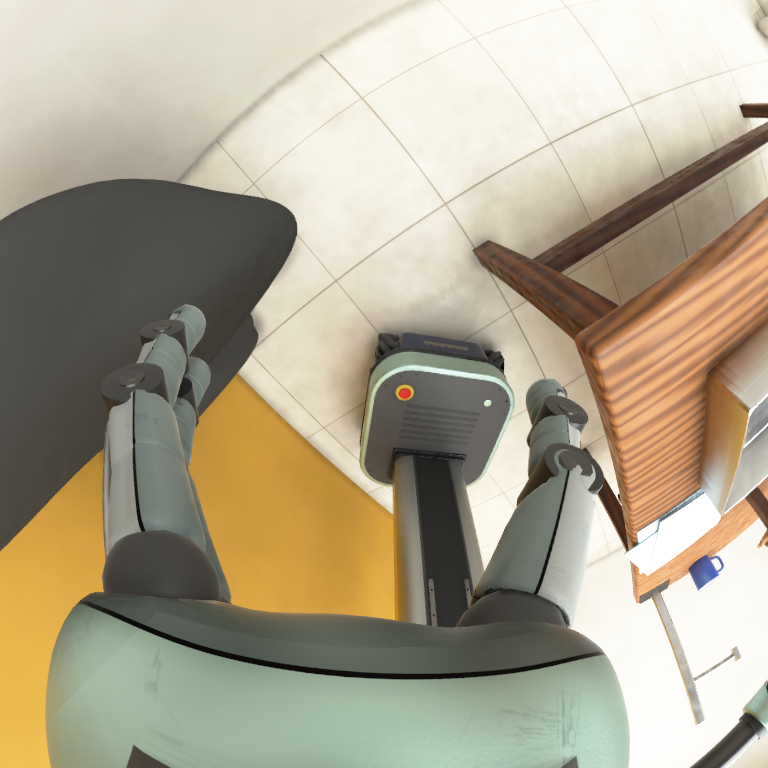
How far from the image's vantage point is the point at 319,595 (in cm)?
87.8

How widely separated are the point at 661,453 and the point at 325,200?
97.7 cm

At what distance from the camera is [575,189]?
802 mm

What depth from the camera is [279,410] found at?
122.7 centimetres

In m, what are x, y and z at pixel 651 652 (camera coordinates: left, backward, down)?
(-1.726, -1.157, 1.732)

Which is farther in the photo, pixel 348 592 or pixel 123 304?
pixel 348 592

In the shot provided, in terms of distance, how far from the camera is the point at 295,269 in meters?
0.958

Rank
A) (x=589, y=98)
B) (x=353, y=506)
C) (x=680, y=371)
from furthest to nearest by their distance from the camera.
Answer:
(x=353, y=506), (x=589, y=98), (x=680, y=371)

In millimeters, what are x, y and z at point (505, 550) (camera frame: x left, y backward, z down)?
(-25, -61, 34)

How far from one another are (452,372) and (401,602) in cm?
56.8

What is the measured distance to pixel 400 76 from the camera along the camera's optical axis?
65.5 centimetres

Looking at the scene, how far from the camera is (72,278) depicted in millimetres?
192

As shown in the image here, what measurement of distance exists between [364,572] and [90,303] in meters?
1.206

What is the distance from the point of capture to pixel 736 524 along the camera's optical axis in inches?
22.01

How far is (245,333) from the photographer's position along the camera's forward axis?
2.899 feet

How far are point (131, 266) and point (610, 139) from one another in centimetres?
126.0

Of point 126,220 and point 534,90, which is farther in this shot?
point 534,90

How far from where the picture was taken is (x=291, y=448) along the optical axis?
46.78 inches

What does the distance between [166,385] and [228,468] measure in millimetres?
937

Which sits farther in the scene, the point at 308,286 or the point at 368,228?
the point at 308,286

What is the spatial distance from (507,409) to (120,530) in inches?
37.99

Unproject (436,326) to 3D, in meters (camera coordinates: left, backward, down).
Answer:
(-0.168, -1.054, -0.184)

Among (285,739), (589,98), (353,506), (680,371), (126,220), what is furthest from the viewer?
(353,506)
